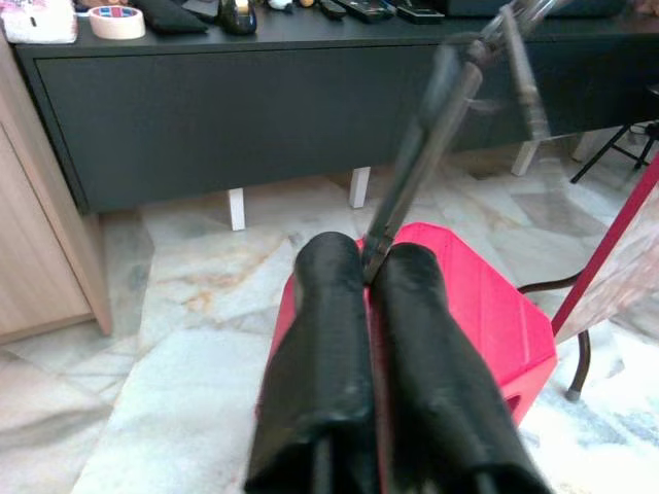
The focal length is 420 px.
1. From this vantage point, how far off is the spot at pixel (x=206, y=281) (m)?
around 1.101 metres
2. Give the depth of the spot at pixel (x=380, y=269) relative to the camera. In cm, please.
around 9.0 centimetres
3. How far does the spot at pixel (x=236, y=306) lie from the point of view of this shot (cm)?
around 104.9 centimetres
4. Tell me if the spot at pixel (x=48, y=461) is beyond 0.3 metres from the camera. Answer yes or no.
yes
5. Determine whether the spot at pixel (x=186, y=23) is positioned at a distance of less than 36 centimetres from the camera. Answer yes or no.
no
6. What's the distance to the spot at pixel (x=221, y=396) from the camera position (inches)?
around 34.2 inches
